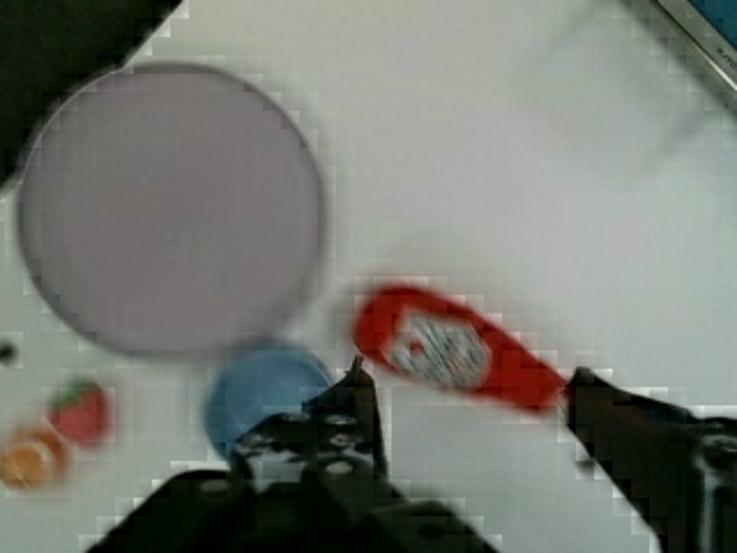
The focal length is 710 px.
Q: distance between the table at pixel [530, 173] and the surface at [507, 167] in centimetres? Roughly is fine. Digits only. Don't guess: give null if it isn't shown.
=> 2
Where in the image can you see the Ketchup? Don't guess: give null if it isn't shown.
=> [457, 349]
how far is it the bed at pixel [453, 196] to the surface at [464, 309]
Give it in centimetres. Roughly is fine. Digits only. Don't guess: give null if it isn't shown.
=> null
How far off is the surface at [268, 305] from the surface at [468, 353] in centimetres? Roughly is fine. Digits only.
=> 16
Can you tell how far the surface at [618, 448] is from the camera in centimetres? Roughly is fine. Digits only.
=> 16
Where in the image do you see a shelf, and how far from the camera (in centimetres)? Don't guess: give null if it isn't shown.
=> null
